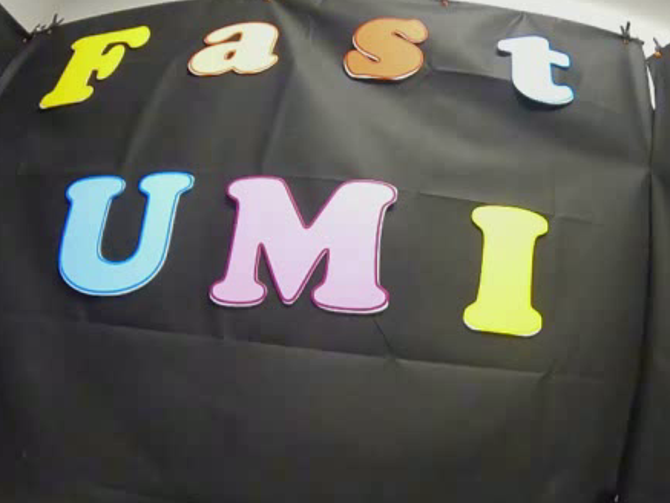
Tell me how far into the scene pixel (95, 232) sits, measured from the camera. In centimetres, please. Return JSON.
Answer: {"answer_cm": 106.8}
Please report the distance between the lens and pixel (592, 190). In centimetres, please. Return JSON.
Answer: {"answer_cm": 104.1}
Report the depth value at pixel (117, 365). In centimetres, please. Return JSON.
Answer: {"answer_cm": 99.3}
Can you tell how far pixel (474, 407) is from the camera in centimetres? Return JSON.
Answer: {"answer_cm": 93.1}
distance camera pixel (647, 103)
In centimetres, please. Return JSON.
Answer: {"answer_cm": 110.6}
does the camera sit more than 37 cm from pixel (647, 350)
Return JSON.
Answer: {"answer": true}
I'm wondering how far pixel (117, 43) is from pixel (647, 103). In centimetres, please. Return JSON.
Answer: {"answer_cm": 150.3}
How far off is pixel (117, 43) from whoever took this picture in centimetres? Return JSON.
Answer: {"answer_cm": 122.9}
